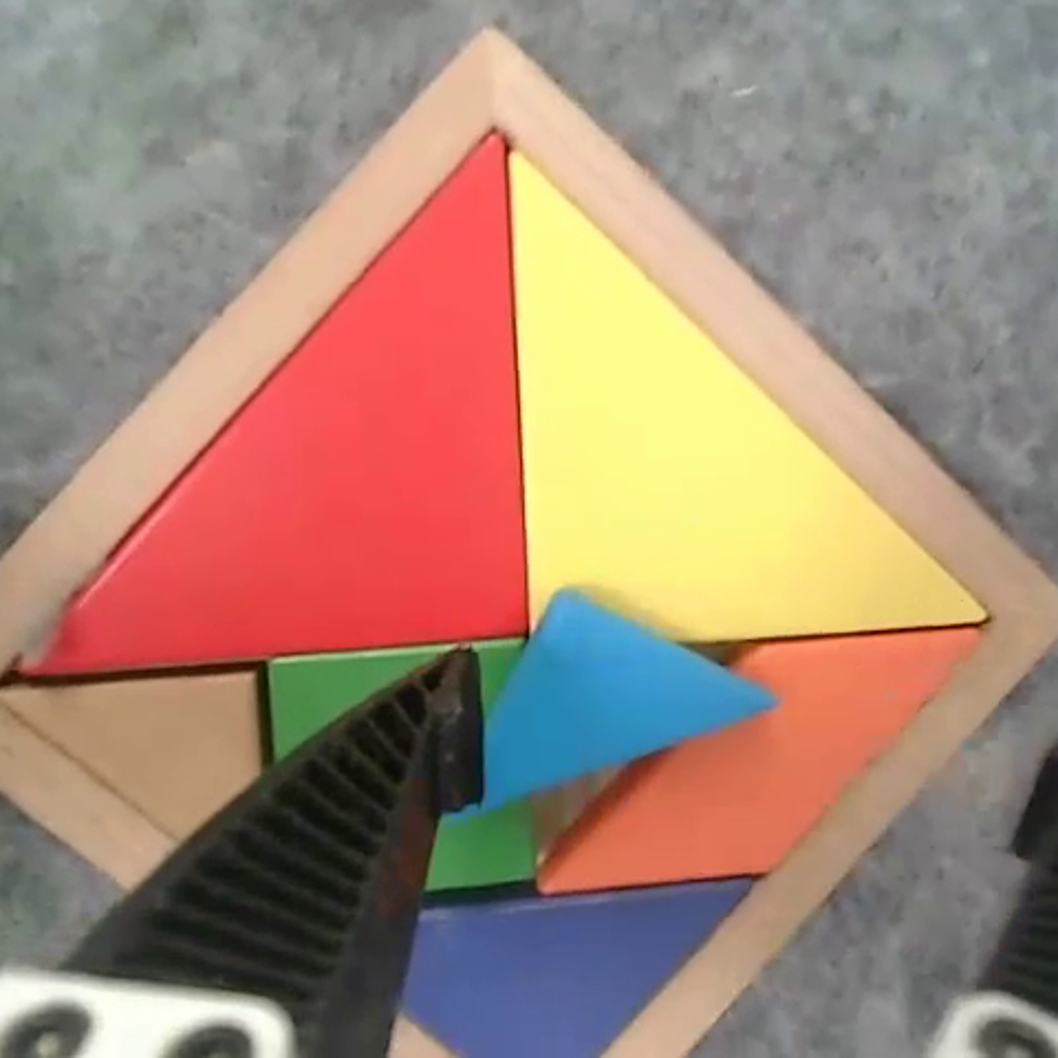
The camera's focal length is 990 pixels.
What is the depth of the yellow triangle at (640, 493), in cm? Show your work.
True span ≈ 4.5 cm
Edge pixels: (529, 606), (752, 381)
Span in the image = √((752 − 529)² + (606 − 381)²) = 317 px
Distance = focal length × true span ÷ span in the image = 990 × 4.5 ÷ 317 = 14.1 cm
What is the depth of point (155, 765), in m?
0.14
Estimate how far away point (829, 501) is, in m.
0.14
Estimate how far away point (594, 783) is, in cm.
14.5
